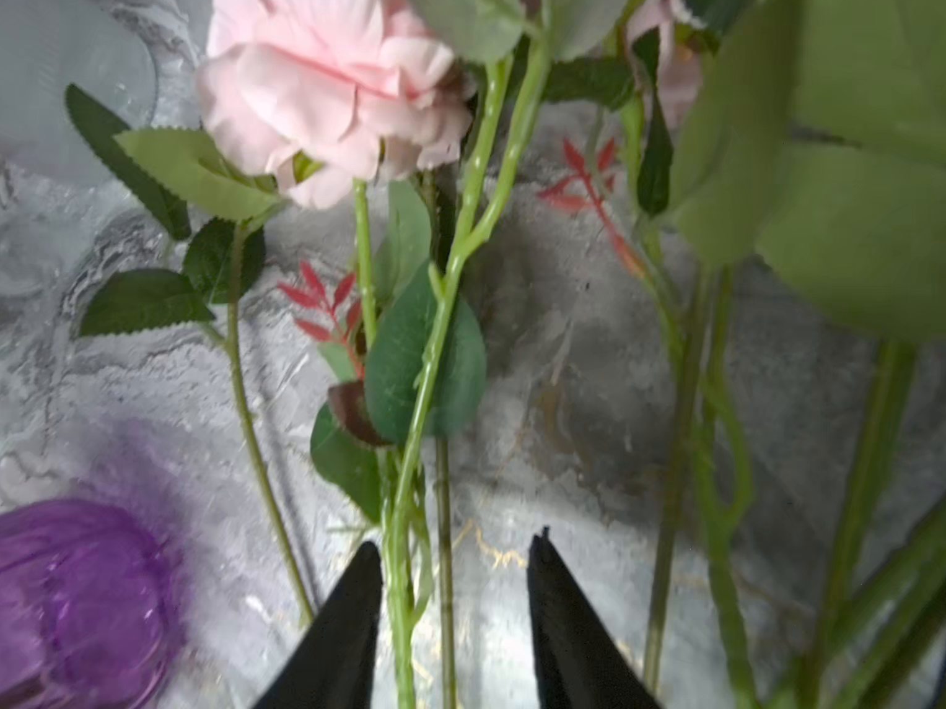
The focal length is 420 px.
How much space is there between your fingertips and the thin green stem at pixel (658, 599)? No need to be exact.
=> roughly 8 cm
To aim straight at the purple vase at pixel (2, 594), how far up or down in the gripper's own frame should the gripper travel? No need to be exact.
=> down 5 cm
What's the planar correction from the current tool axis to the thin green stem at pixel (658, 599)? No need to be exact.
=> right 7 cm, then down 4 cm
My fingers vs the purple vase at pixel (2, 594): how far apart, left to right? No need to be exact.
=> left 15 cm
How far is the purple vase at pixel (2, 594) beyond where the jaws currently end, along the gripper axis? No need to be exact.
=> roughly 3 cm
